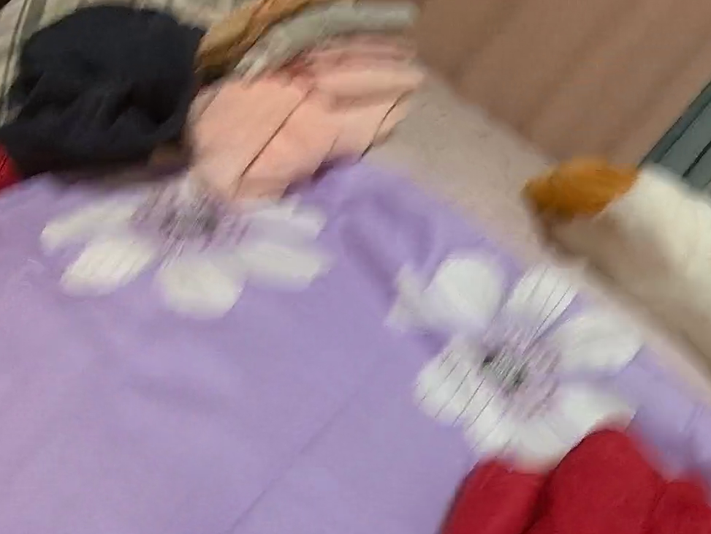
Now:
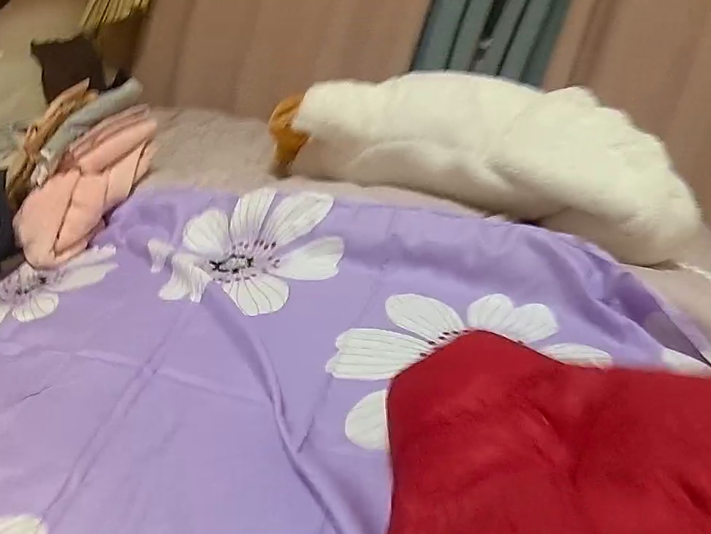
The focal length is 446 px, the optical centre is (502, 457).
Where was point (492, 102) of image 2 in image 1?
out of view
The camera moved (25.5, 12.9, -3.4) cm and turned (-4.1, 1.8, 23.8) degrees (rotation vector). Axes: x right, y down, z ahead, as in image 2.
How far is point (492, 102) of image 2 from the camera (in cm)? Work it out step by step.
In image 1: out of view, so can't triangulate
Estimated depth ≈ 44.1 cm
